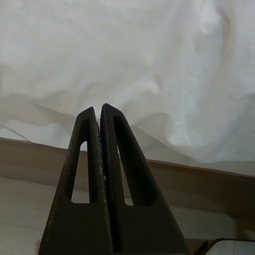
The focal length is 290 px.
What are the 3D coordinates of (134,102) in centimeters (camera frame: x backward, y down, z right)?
(-35.5, -3.1, 0.7)

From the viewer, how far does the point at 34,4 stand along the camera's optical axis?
0.31 meters

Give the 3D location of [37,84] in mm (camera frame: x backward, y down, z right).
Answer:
(-338, -52, -109)

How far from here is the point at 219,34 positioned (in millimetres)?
340

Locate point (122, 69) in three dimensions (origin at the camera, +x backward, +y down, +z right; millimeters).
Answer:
(-340, -67, -7)

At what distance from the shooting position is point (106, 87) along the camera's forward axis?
0.35m

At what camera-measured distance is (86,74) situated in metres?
0.34

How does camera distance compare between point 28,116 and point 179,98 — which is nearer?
point 179,98

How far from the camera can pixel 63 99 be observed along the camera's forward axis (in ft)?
1.17

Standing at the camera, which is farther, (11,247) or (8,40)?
(11,247)

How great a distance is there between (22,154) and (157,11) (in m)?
0.48

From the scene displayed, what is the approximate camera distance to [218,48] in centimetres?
34.0

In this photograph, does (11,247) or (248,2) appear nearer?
(248,2)

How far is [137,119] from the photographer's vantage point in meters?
0.37

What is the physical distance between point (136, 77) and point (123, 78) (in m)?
0.01

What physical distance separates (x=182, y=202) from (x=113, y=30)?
1.891 ft

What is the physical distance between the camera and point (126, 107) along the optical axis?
35.9cm

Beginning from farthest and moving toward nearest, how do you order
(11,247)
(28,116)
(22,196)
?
1. (22,196)
2. (11,247)
3. (28,116)

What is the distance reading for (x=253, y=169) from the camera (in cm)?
49.5

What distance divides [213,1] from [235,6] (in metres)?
0.02

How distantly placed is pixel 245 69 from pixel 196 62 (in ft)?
0.16

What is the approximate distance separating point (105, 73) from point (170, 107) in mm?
87

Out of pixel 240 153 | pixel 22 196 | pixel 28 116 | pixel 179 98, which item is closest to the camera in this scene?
pixel 179 98
